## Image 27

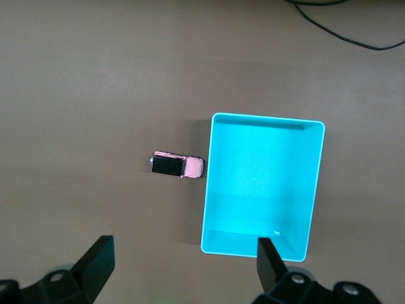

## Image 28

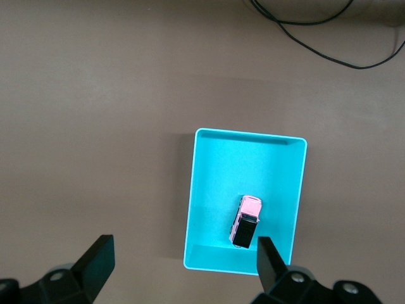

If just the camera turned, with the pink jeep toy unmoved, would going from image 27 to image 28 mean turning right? no
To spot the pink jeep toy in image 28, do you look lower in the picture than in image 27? yes
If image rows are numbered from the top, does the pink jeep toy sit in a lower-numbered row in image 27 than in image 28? yes
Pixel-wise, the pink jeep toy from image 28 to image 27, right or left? left
